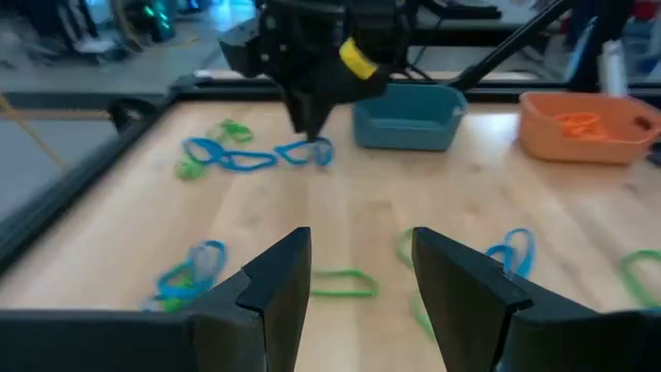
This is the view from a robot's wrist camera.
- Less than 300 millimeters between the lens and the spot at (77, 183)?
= No
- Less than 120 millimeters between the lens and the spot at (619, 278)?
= No
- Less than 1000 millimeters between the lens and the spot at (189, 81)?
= Yes
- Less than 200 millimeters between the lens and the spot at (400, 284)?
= No
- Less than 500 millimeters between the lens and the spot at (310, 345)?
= Yes
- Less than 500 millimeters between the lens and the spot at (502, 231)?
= Yes
